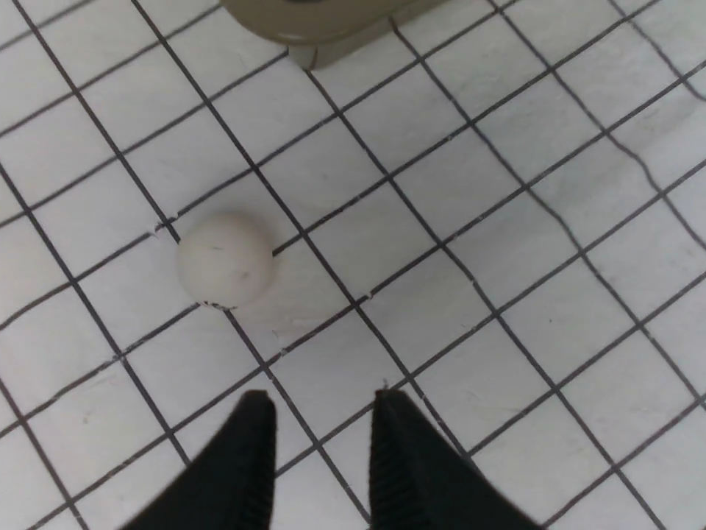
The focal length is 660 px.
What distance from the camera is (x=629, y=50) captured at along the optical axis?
1.106 ft

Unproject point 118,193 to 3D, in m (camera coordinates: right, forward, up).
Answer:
(-0.107, 0.300, 0.033)

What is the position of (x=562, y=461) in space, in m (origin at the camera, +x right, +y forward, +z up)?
(0.086, 0.280, -0.081)

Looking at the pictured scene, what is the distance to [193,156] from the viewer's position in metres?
0.307

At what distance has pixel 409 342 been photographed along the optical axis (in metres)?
0.289

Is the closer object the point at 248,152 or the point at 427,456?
the point at 427,456

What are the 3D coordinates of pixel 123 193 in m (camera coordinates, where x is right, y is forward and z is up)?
(-0.105, 0.299, 0.033)

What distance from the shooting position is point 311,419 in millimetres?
277

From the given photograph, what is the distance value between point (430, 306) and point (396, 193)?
0.055m

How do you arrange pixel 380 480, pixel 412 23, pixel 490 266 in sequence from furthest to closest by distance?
1. pixel 412 23
2. pixel 490 266
3. pixel 380 480

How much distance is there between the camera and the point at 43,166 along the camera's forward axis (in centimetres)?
30.1

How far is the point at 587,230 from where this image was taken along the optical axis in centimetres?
30.8

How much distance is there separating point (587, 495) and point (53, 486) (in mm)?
217

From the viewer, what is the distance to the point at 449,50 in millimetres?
330

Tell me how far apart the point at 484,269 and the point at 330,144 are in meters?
0.091

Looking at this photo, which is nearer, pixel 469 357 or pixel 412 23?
pixel 469 357

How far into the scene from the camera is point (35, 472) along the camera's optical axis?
0.263m

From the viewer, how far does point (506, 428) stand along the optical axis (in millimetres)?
282

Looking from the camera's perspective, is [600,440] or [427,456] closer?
[427,456]

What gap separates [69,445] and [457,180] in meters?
0.205

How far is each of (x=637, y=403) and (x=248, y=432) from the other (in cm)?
23.8

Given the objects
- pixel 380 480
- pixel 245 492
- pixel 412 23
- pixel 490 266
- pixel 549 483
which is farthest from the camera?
pixel 412 23

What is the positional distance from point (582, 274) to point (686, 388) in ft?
0.207
